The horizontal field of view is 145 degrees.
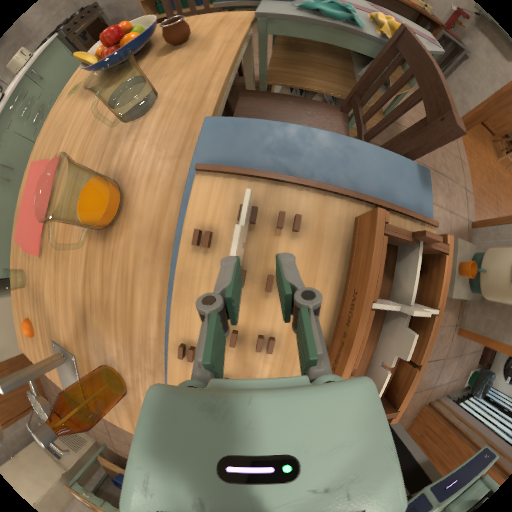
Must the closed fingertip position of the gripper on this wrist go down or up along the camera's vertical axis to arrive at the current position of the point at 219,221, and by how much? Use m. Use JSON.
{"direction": "up", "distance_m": 0.064}

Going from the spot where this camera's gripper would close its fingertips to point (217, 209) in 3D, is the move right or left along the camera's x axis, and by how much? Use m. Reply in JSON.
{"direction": "left", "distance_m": 0.055}

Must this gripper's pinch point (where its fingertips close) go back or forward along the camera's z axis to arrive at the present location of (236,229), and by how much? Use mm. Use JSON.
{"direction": "forward", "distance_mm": 61}

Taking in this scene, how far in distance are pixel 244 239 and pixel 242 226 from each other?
0.148 feet

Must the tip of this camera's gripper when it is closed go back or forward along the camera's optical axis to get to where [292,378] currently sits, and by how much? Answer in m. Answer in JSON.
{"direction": "back", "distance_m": 0.081}

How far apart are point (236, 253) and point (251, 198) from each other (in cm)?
8.1

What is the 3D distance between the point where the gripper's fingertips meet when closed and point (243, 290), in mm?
139

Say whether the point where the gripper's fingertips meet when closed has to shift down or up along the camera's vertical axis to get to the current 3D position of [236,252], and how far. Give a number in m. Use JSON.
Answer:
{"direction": "up", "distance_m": 0.020}

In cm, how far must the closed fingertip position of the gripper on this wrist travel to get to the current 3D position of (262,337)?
15.5

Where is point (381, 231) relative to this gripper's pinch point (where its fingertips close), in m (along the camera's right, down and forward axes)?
(0.139, -0.044, 0.062)

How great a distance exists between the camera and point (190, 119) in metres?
0.327

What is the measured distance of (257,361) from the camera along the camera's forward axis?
26.8cm

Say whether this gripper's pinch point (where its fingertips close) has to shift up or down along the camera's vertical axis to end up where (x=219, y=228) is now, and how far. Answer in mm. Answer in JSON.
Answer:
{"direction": "up", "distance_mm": 54}

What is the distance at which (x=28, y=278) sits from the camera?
34.4cm

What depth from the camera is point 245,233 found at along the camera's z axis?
0.249 m

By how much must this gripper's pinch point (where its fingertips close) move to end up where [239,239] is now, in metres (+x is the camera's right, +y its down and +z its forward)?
(-0.018, -0.033, 0.067)

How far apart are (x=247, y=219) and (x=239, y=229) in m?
0.050

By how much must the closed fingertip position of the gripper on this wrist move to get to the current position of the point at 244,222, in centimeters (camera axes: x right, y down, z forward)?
(-1.5, -5.3, 8.5)

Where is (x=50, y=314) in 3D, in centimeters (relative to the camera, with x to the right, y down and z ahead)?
(-57.3, 16.3, 33.8)

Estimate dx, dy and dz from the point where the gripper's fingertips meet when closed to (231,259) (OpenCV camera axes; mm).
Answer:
(-18, -14, 0)
